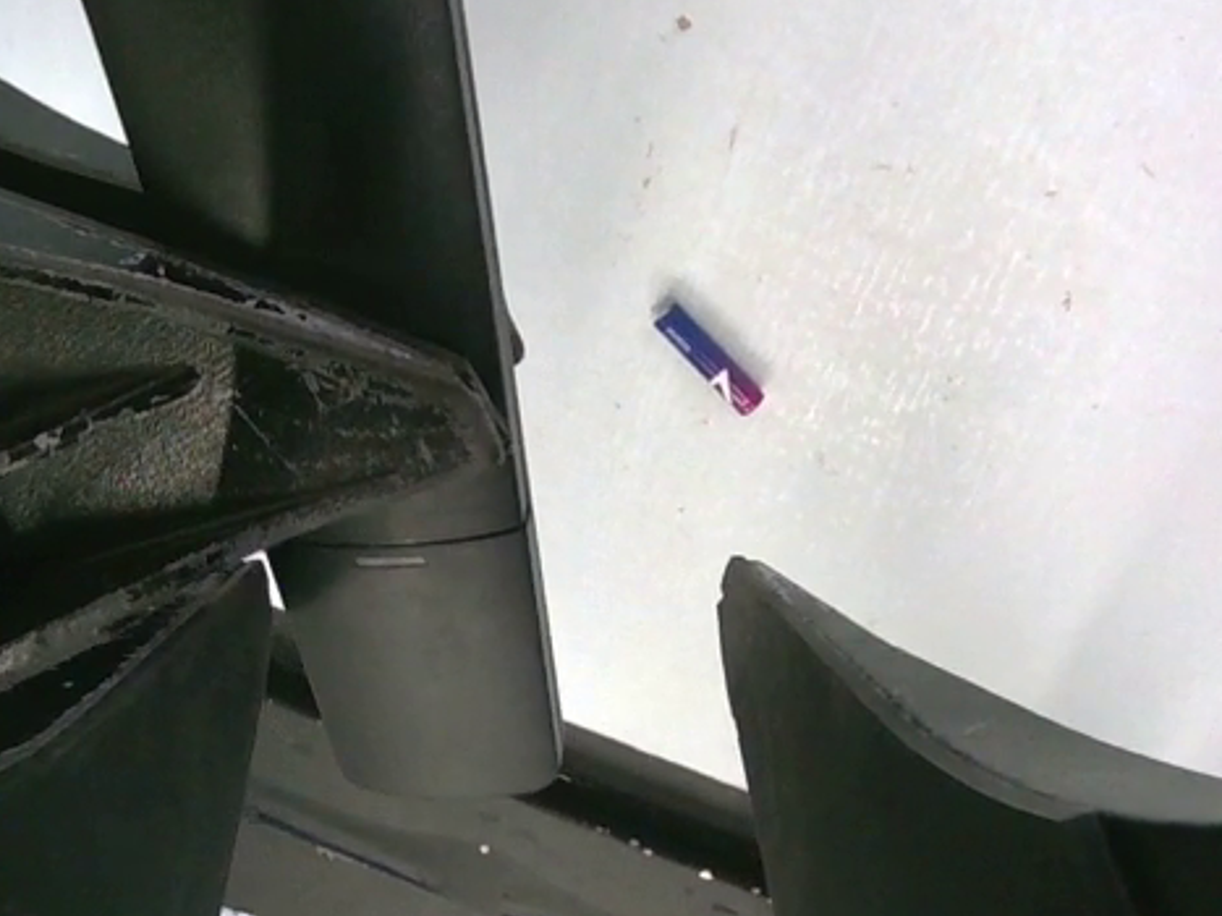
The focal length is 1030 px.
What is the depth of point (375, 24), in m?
0.102
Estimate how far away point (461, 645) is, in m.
0.150
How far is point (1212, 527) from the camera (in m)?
0.322
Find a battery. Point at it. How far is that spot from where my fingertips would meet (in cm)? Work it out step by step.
Where the fingertips would meet: at (492, 580), depth ≈ 14.9 cm
Battery: at (679, 325), depth ≈ 32.8 cm
Forward = object depth - fingertip depth = 32.8 - 14.9 = 17.9 cm
Right of the fingertips ≈ 5.8 cm
Down from the fingertips ≈ -6.1 cm
Total distance = √(forward² + right² + down²) = √(17.9² + 5.8² + (-6.1)²) = 19.8 cm
